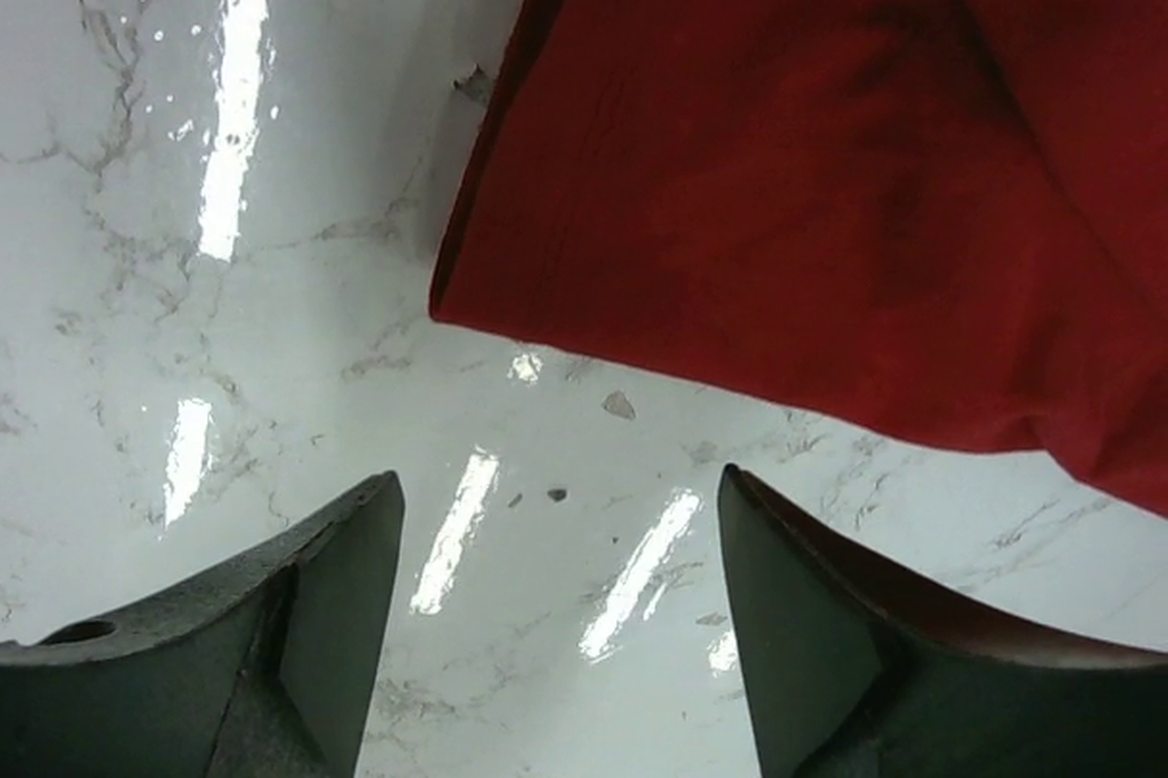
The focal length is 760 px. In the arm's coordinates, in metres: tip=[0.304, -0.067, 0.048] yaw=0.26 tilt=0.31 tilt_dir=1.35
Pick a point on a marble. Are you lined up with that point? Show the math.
Marble: at (204, 133)
Spot straight below the gripper: (532, 377)
Error right in the image ≈ -0.060 m
Error up in the image ≈ 0.062 m
Image right, in the arm's axes = (cos(yaw), sin(yaw)) = (cos(0.26), sin(0.26)) = (0.966, 0.257)
Image up, in the arm's axes = (-sin(yaw), cos(yaw)) = (-0.257, 0.966)
Move = error right × image right + error up × image up = -0.060 × (0.966, 0.257) + 0.062 × (-0.257, 0.966) = (-0.074, 0.044) m
Goal = tip + move = (0.304, -0.067) + (-0.074, 0.044) = (0.230, -0.023) m
Length of the move = √((-0.074)² + 0.044²) = 0.086 m
Lined up (within 0.02 m)? 0.086 ≥ 0.02, so no
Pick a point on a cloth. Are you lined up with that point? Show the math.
Cloth: at (842, 173)
Spot straight below the gripper: (532, 377)
Error right in the image ≈ 0.066 m
Error up in the image ≈ 0.049 m
Image right, in the arm's axes = (cos(yaw), sin(yaw)) = (cos(0.26), sin(0.26)) = (0.966, 0.257)
Image up, in the arm's axes = (-sin(yaw), cos(yaw)) = (-0.257, 0.966)
Move = error right × image right + error up × image up = 0.066 × (0.966, 0.257) + 0.049 × (-0.257, 0.966) = (0.051, 0.064) m
Goal = tip + move = (0.304, -0.067) + (0.051, 0.064) = (0.355, -0.003) m
Length of the move = √(0.051² + 0.064²) = 0.082 m
Lined up (within 0.02 m)? 0.082 ≥ 0.02, so no
